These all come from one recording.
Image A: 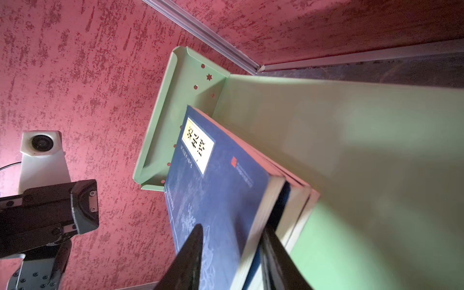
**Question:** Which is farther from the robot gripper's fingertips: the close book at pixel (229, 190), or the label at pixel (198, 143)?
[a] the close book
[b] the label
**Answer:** [b] the label

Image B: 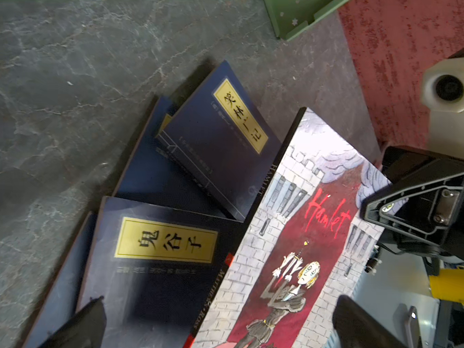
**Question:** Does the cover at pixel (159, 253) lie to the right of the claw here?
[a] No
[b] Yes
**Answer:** [a] No

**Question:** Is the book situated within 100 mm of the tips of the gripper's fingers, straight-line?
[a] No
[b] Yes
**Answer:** [a] No

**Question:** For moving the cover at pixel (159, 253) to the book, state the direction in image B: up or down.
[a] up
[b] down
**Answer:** [a] up

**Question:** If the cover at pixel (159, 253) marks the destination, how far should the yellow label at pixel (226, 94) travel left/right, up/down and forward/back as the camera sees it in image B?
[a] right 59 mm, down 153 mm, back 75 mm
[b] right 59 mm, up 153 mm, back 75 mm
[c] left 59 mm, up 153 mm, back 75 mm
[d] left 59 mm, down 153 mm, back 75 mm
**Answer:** [d] left 59 mm, down 153 mm, back 75 mm

